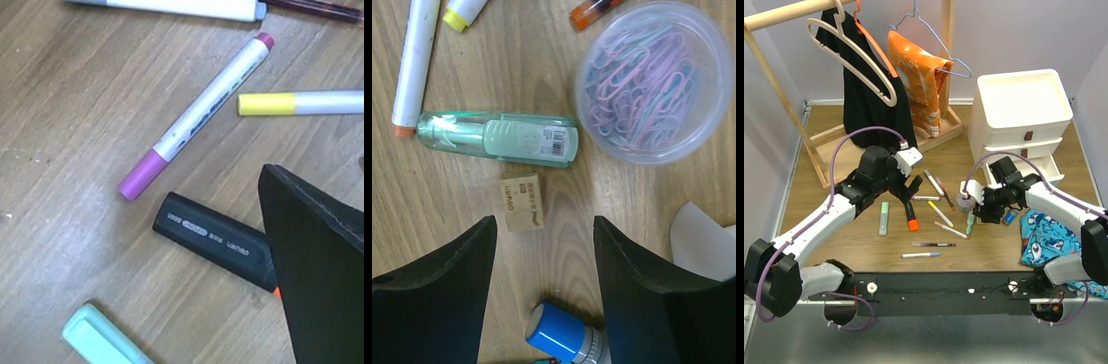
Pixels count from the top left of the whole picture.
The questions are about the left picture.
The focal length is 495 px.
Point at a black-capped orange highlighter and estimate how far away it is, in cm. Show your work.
Pixel: (219, 238)
Edges: (210, 260), (233, 219)
Span in the image = √((233 − 210)² + (260 − 219)²) = 47 px
Actual span ≈ 2.5 cm
Distance from the camera = focal length × actual span ÷ span in the image = 495 × 2.5 ÷ 47 = 26.3 cm
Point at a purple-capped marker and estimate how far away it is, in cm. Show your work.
Pixel: (197, 115)
Edges: (122, 196), (268, 36)
Span in the image = √((268 − 122)² + (196 − 36)²) = 217 px
Actual span ≈ 12.2 cm
Distance from the camera = focal length × actual span ÷ span in the image = 495 × 12.2 ÷ 217 = 27.8 cm
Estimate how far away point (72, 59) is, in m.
0.300
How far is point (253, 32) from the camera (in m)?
0.290
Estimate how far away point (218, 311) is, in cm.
27.3
